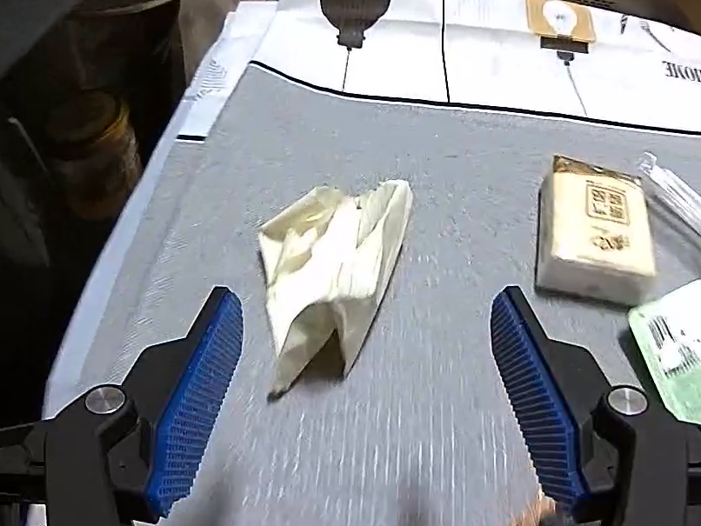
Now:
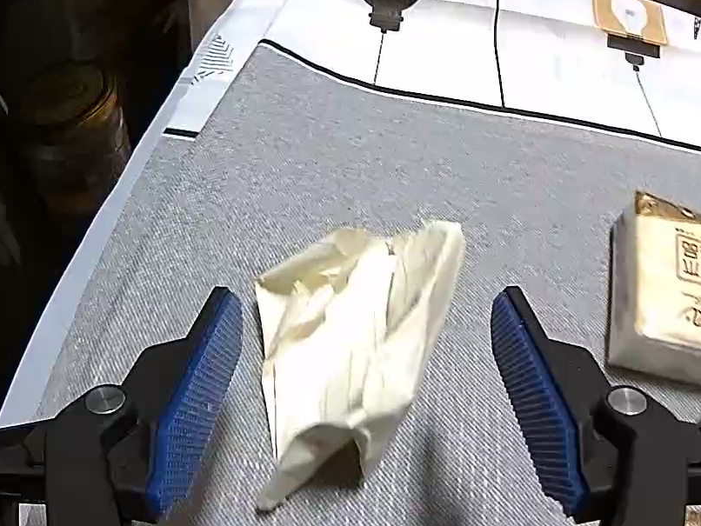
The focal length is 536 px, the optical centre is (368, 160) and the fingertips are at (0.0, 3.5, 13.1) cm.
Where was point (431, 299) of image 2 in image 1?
[385, 226]
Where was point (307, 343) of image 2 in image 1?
[299, 273]
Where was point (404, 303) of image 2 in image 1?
[366, 230]
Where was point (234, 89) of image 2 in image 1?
[231, 102]
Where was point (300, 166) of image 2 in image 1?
[286, 154]
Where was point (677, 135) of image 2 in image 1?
[604, 115]
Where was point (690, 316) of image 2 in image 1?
[597, 242]
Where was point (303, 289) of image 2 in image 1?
[295, 233]
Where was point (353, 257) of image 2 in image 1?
[330, 209]
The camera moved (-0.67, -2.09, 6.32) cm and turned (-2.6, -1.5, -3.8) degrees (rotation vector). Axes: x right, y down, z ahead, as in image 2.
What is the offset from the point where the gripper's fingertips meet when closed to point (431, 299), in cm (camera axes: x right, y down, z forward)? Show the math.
In image 1: (385, 226)
Lens distortion: small
Without the rotation = (385, 226) rotated by (2.6, 1.5, 3.8) degrees = (395, 203)
Disparity in y = 203 - 299 = -96 px
Pixels from centre = 203 - 160 = 43 px
Depth = (focal length * move down - pixels from centre * move ahead) / disparity = (536 * (-2.09) - 43 * 6.32) / (-96) = (-1120.24 - 271.76) / (-96) = -1392 / (-96) = 14.5 cm
Right of the camera: about 1.8 cm
Down from the camera: about 3.9 cm
From the fingertips = (right, down, depth) - fingertips = (1.8, 3.9, 14.5) - (0.0, 3.5, 13.1) = (1.8, 0.4, 1.4) cm
If I closed now, would that point be between the fingertips? maybe
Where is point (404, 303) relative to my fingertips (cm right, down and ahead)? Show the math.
In image 1: (366, 230)
Lens distortion: small
Without the rotation = (366, 230) rotated by (2.6, 1.5, 3.8) degrees = (376, 206)
Disparity in y = 206 - 303 = -97 px
Pixels from centre = 206 - 160 = 46 px
Depth = (focal length * move down - pixels from centre * move ahead) / disparity = (536 * (-2.09) - 46 * 6.32) / (-97) = (-1120.24 - 290.72) / (-97) = -1410.96 / (-97) = 14.5 cm
Right of the camera = (x - centre x) * depth / focal length = (404 - 368) * 14.5 / 536 = 1.0 cm
Down from the camera = (y - centre y) * depth / focal length = (303 - 160) * 14.5 / 536 = 3.9 cm
From the fingertips = (right, down, depth) - fingertips = (1.0, 3.9, 14.5) - (0.0, 3.5, 13.1) = (1.0, 0.4, 1.4) cm
If I closed now, would that point be between the fingertips? maybe
